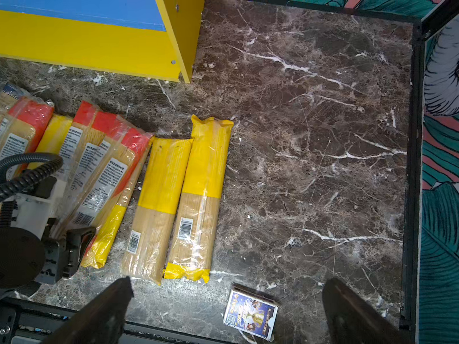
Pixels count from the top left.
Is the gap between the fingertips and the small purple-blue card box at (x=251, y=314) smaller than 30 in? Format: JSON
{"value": true}
